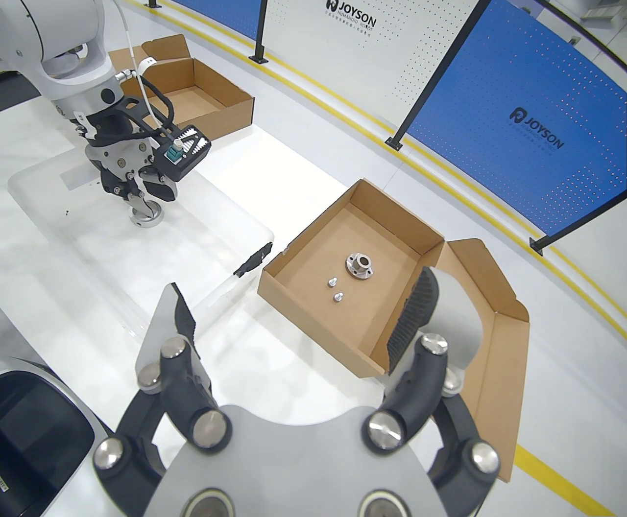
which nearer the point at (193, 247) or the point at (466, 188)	the point at (193, 247)
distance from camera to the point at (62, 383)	26.0 cm
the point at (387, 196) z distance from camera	47.9 cm
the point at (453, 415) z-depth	7.4 cm
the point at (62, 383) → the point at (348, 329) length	37.3 cm
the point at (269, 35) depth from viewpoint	170.4 cm
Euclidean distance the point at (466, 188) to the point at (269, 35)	194.6 cm
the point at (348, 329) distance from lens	38.5 cm
